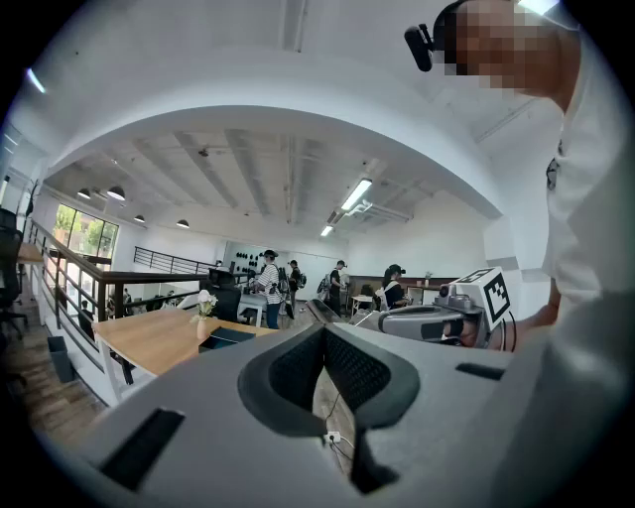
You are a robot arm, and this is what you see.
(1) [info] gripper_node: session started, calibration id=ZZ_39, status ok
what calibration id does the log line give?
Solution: the log line gives the calibration id as ZZ_39.
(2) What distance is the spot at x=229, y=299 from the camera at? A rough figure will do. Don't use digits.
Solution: one hundred thirty-nine centimetres
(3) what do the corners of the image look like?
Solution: they're dark, with the round black vignette you get from a fisheye lens.
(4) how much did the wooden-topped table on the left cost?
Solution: i can't tell what the table cost from a photo.
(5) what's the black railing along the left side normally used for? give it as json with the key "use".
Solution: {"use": "keeping people from falling off a raised edge or stairs"}
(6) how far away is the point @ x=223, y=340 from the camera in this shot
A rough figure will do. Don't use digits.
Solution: sixty-eight centimetres
